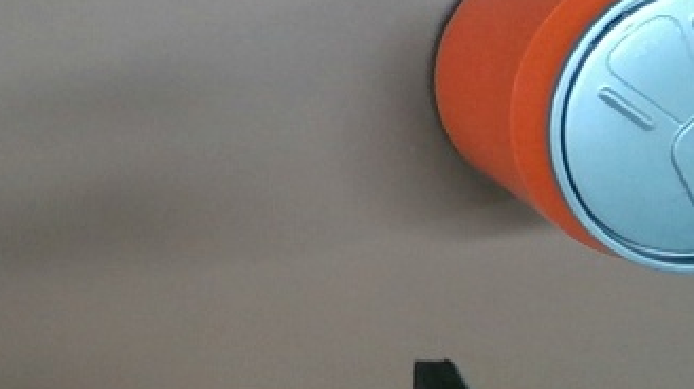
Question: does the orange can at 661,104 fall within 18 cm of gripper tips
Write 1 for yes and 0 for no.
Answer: 0

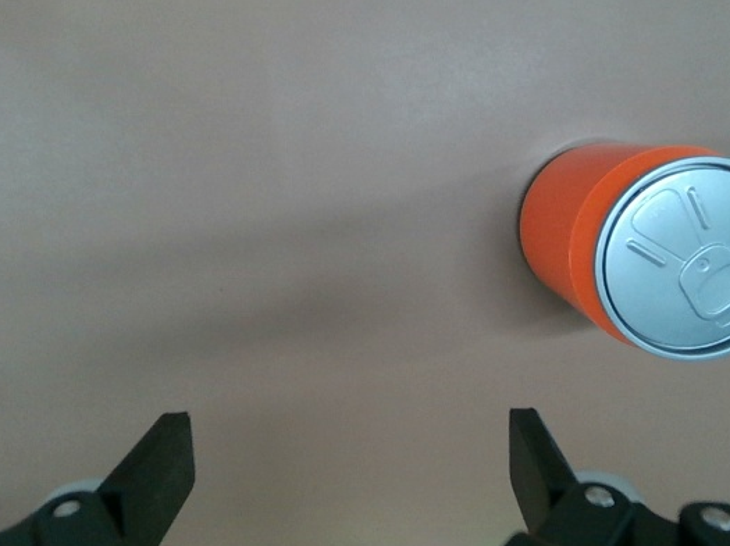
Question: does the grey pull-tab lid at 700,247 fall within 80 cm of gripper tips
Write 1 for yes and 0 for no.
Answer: 1

